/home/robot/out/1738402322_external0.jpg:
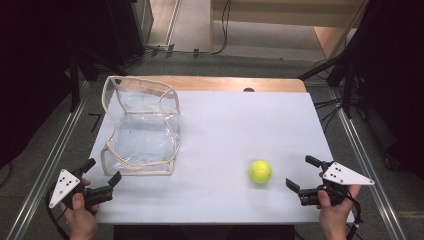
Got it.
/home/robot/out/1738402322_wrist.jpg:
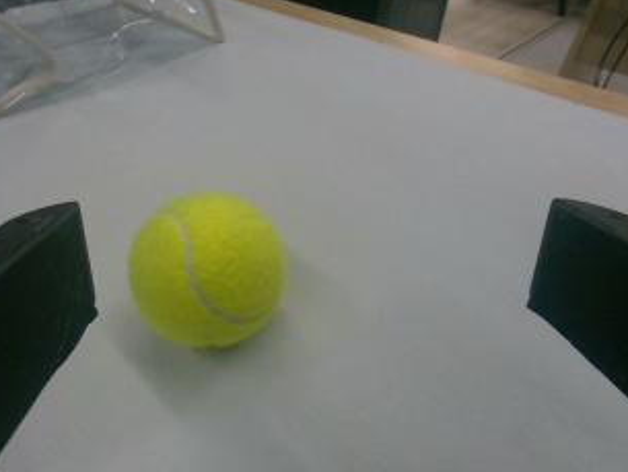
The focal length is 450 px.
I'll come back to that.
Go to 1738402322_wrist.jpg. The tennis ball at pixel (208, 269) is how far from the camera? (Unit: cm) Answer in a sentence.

From the lens, the tennis ball at pixel (208, 269) is about 16.4 cm away.

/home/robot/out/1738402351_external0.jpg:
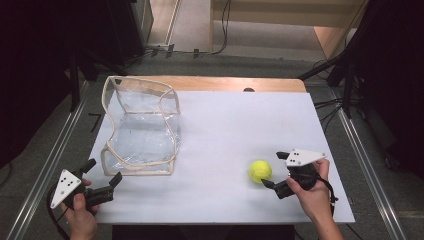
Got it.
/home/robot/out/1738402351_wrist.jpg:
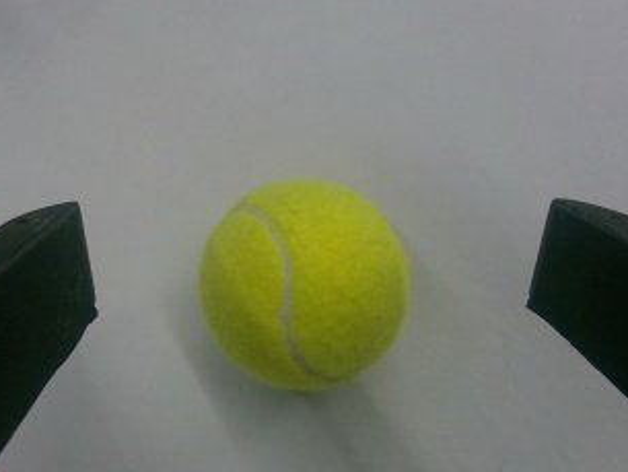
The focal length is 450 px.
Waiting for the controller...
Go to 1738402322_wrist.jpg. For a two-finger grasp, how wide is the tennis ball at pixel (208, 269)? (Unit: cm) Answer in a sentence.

The tennis ball at pixel (208, 269) is approximately 6.2 cm in width.

